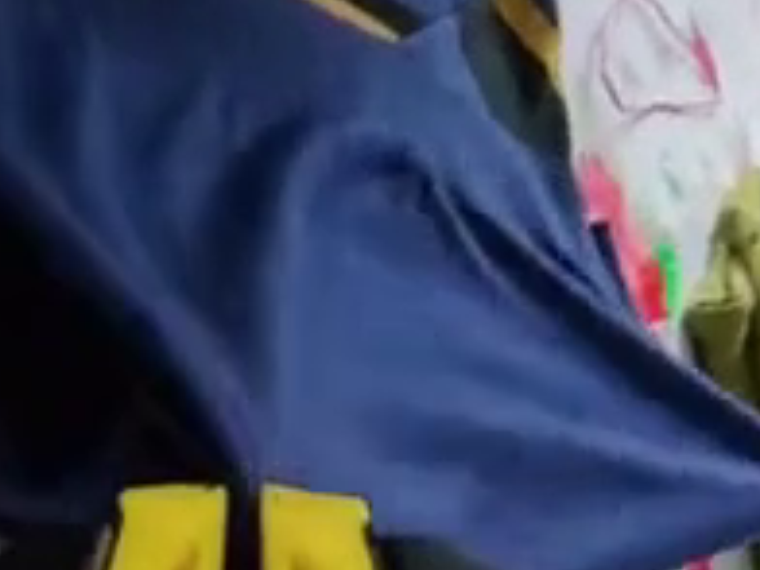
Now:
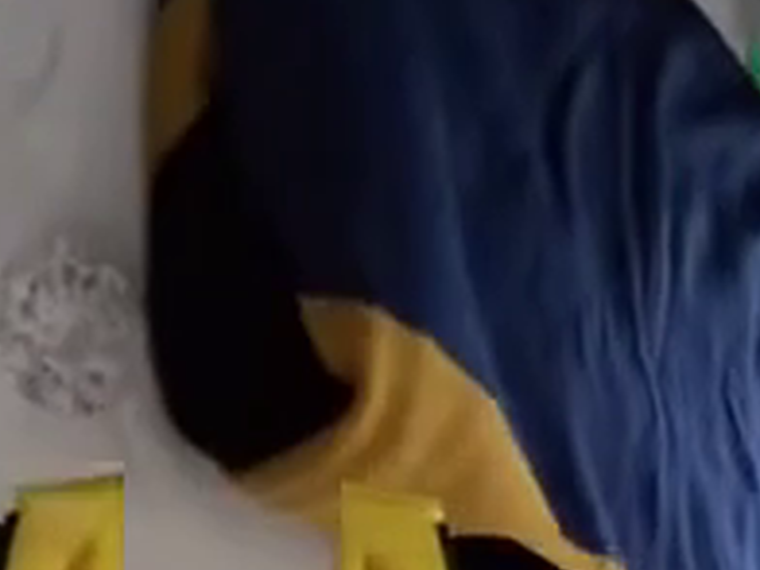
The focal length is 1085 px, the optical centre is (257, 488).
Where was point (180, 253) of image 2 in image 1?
out of view
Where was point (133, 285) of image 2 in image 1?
out of view
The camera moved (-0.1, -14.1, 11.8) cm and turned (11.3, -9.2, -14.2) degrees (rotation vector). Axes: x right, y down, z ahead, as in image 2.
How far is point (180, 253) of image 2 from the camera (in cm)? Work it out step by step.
Match in image 1: out of view, so can't triangulate
Depth ≈ 21.8 cm
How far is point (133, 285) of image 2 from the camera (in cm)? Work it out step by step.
Match in image 1: out of view, so can't triangulate
Depth ≈ 21.1 cm
